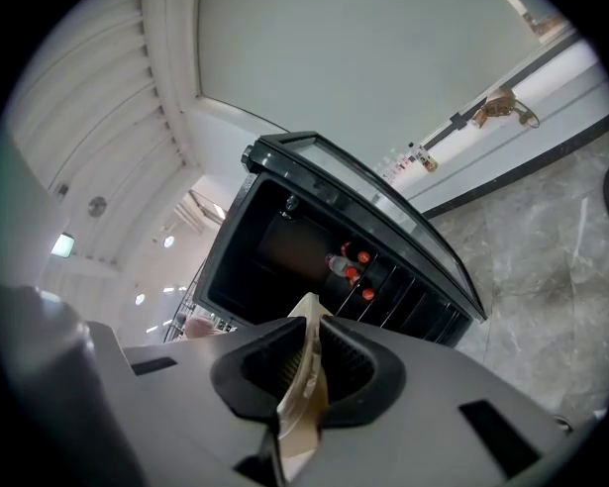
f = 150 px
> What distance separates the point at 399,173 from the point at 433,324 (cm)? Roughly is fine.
It comes to 121 cm.
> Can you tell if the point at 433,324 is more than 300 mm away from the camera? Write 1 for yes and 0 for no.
1
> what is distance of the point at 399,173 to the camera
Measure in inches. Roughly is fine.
I'd say 45 in.
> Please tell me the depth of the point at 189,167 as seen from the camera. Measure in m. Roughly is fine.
Approximately 2.17 m.
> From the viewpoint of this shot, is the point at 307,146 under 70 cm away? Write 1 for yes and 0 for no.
1
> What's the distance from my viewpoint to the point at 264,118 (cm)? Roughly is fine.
Roughly 124 cm from the viewpoint.
